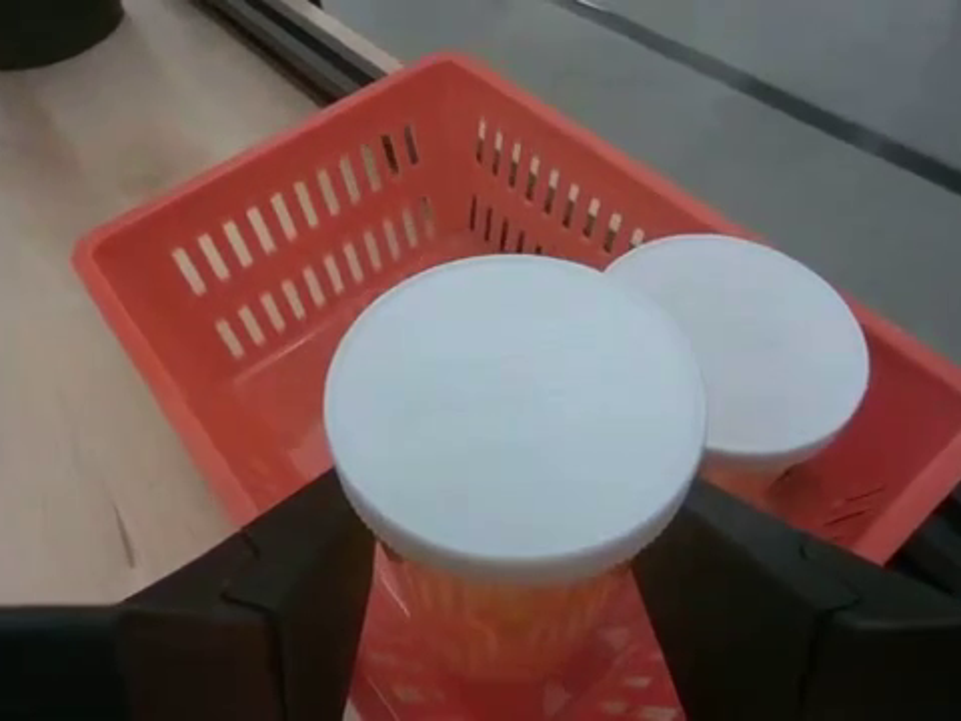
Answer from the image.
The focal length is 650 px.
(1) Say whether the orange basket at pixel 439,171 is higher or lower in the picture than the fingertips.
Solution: higher
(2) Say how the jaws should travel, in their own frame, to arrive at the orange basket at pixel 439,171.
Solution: 0.4 in to the left, then 1.6 in up, then 4.2 in forward
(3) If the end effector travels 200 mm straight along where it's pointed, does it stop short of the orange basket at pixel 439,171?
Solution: no
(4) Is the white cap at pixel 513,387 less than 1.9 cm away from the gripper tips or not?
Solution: no
